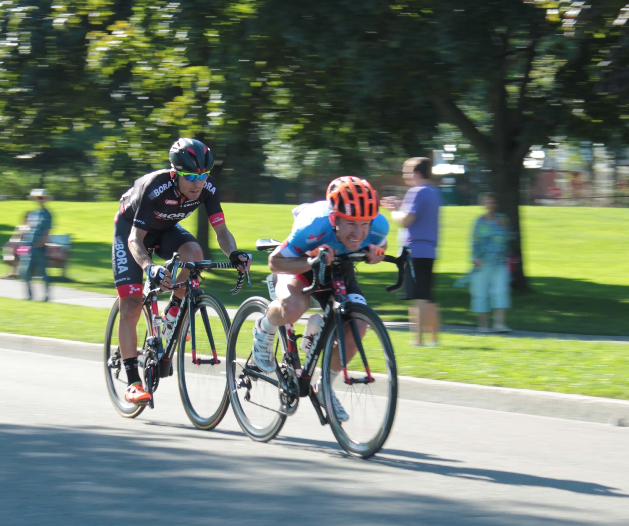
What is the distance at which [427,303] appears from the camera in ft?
66.6

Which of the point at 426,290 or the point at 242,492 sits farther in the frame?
the point at 426,290

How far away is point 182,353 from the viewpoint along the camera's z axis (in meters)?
12.9

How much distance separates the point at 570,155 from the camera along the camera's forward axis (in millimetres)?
55750

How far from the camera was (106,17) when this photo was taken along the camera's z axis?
120 feet

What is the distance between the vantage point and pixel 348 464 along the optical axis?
10797 mm

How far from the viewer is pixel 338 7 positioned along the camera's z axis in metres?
27.2

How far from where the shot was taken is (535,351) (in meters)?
19.4

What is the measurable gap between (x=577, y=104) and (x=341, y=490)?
2274cm

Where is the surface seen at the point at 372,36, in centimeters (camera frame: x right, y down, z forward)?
(84, -331, 2769)

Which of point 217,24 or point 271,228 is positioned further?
point 271,228

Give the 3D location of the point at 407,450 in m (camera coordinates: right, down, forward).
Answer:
(0.58, 1.16, 11.73)

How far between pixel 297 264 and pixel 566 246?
173ft

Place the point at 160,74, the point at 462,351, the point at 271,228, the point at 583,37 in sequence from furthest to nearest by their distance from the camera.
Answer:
the point at 271,228 → the point at 160,74 → the point at 583,37 → the point at 462,351

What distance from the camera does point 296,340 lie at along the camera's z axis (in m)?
12.0

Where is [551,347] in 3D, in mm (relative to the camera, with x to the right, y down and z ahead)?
(2536, 902, 20281)

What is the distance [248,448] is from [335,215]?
5.70 feet

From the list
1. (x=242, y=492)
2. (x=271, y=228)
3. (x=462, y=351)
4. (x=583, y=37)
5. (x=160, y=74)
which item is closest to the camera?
(x=242, y=492)

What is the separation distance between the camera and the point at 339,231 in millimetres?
11094

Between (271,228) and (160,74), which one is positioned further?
(271,228)

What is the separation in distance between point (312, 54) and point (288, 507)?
19.8 metres

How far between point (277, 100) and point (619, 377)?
18330 mm

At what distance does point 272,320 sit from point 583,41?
18.8m
